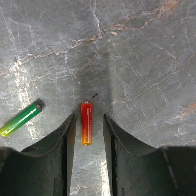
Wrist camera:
**What's the span of the green battery at pixel (20, 119) along its longest direction? No need to be exact.**
About 47 millimeters

**Determine whether the green battery at pixel (20, 119) is narrower than 22 millimeters. (Y/N)**
Y

**Let me check the distance from the green battery at pixel (20, 119) to the red-orange battery at pixel (86, 123). No need to be exact.**
About 58 millimeters

**How wide do my fingers need to spread to hold the red-orange battery at pixel (86, 123)? No need to be exact.**
About 10 millimeters

